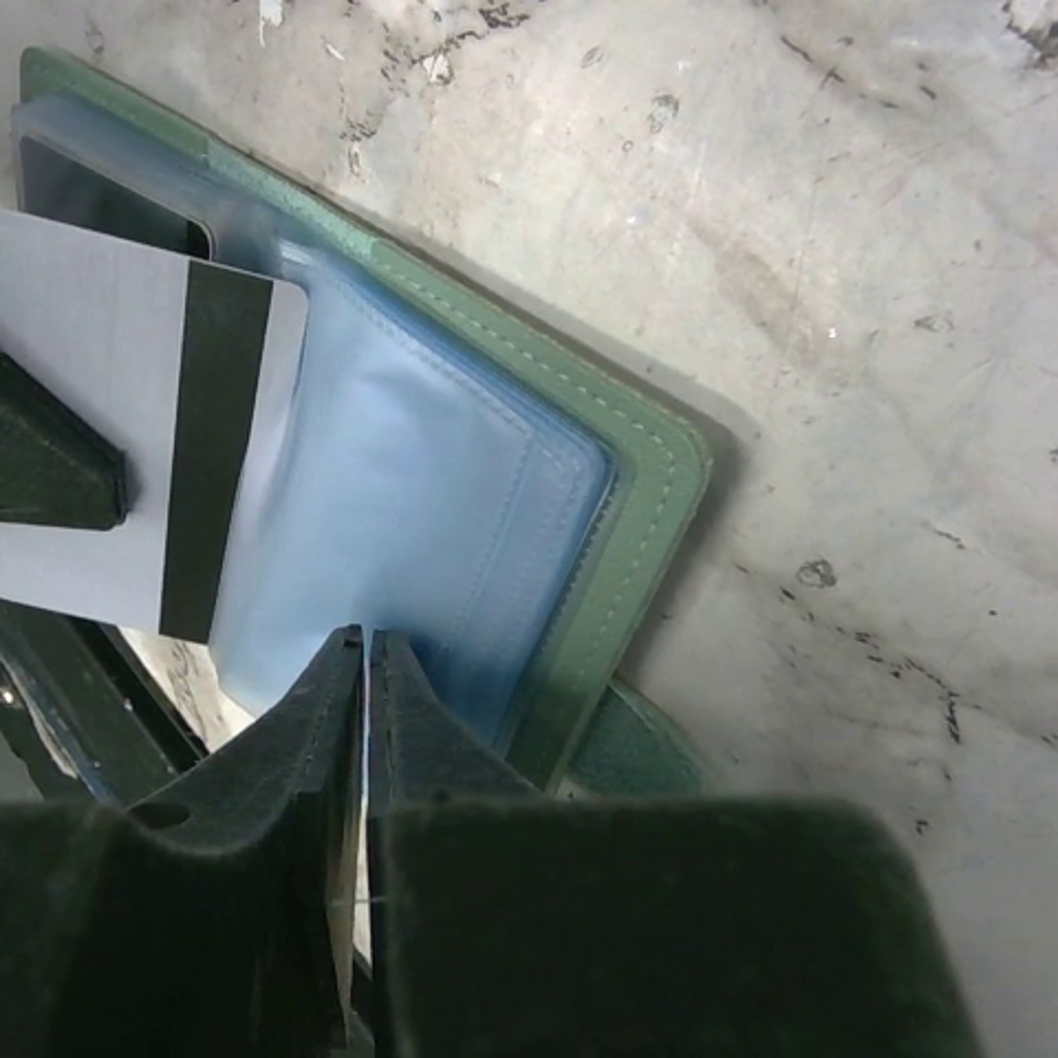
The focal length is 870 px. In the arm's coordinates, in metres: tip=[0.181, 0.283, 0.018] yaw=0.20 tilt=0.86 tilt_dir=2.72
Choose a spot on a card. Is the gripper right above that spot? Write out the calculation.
Card: at (168, 351)
Spot straight below the gripper: (407, 628)
Offset right in the image ≈ -0.029 m
Offset up in the image ≈ 0.050 m
Image right, in the arm's axes = (cos(yaw), sin(yaw)) = (cos(0.20), sin(0.20)) = (0.980, 0.199)
Image up, in the arm's axes = (-sin(yaw), cos(yaw)) = (-0.199, 0.980)
Move = offset right × image right + offset up × image up = -0.029 × (0.980, 0.199) + 0.050 × (-0.199, 0.980) = (-0.038, 0.043) m
Target = tip + move = (0.181, 0.283) + (-0.038, 0.043) = (0.143, 0.326) m
Length of the move = √((-0.038)² + 0.043²) = 0.057 m
Lined up (within 0.02 m)? 0.057 ≥ 0.02, so no
